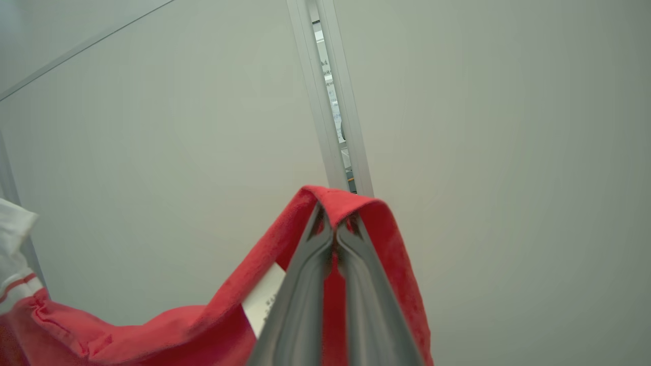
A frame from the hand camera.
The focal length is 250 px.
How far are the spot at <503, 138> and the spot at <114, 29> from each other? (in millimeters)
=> roughly 840 mm
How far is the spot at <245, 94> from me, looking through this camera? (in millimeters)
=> Roughly 517 mm.
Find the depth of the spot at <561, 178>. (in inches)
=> Estimated at 15.9 in.
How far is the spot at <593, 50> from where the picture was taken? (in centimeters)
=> Somewhere near 37.6 cm.
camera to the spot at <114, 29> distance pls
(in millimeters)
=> Depth: 552 mm.
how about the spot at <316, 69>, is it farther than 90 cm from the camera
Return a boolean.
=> false
